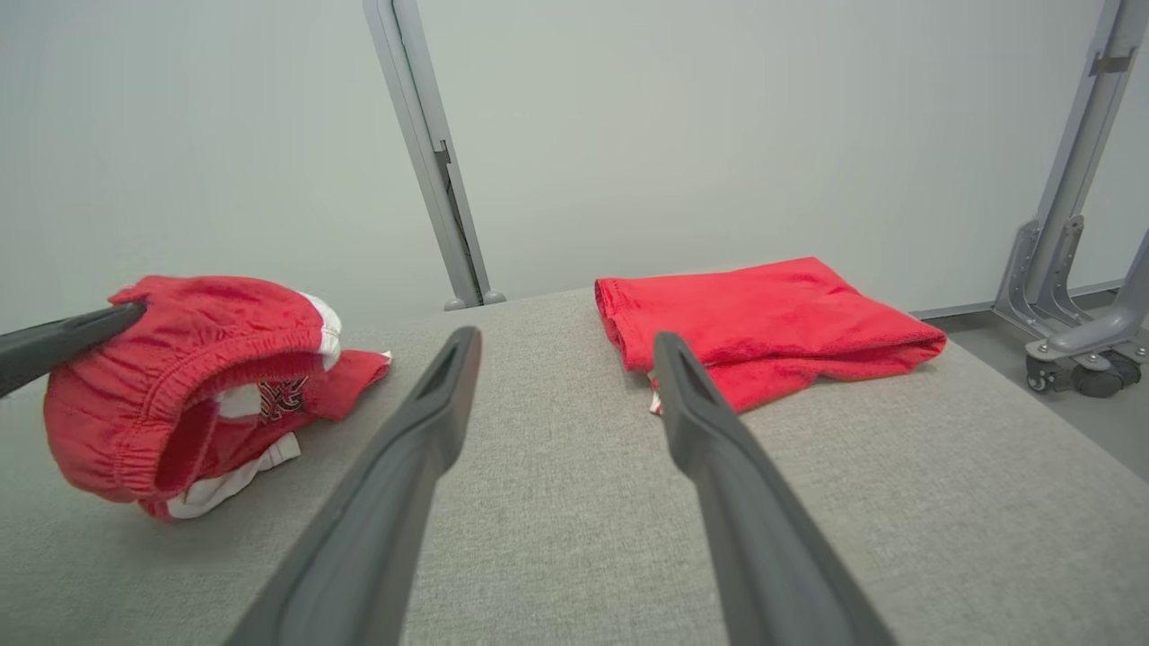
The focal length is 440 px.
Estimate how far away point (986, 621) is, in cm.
16.1
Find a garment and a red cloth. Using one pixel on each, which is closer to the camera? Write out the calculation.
Garment: pixel (173, 405), depth ≈ 18.6 cm
Red cloth: pixel (776, 324), depth ≈ 30.5 cm
Compare the depths: 18.6 < 30.5
Closer to the camera: garment
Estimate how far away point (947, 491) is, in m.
0.211
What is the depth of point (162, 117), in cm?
59.1
